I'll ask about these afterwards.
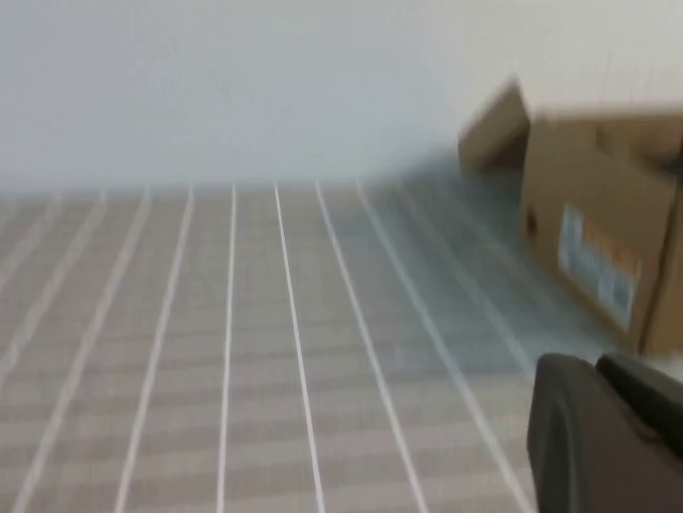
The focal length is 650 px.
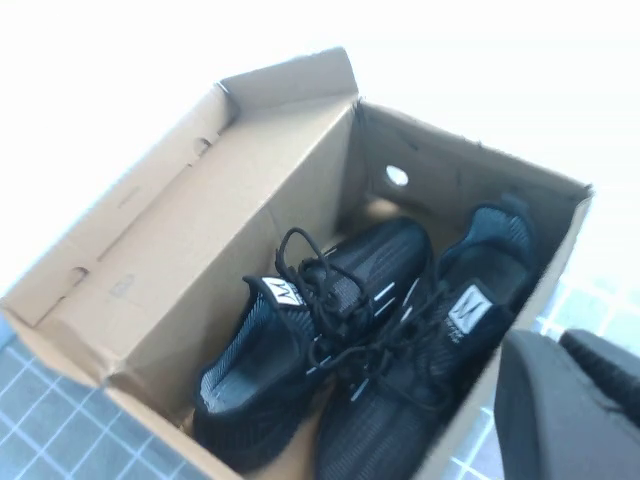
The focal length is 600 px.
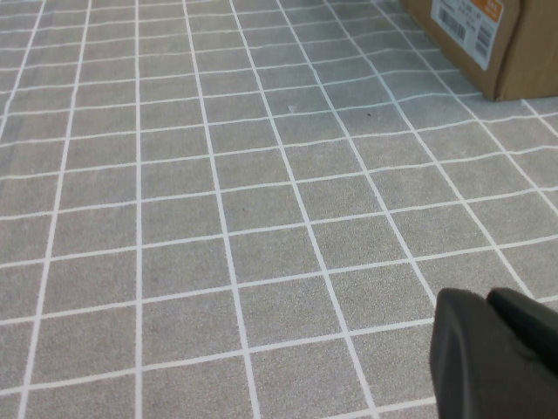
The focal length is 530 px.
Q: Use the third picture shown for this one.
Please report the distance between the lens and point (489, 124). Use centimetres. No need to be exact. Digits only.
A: 38
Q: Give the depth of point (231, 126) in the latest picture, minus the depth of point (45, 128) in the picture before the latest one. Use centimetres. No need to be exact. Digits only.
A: -14
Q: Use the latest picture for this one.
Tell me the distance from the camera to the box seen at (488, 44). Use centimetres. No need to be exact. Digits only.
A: 40
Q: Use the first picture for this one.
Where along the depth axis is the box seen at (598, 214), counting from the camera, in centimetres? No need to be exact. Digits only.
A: 45
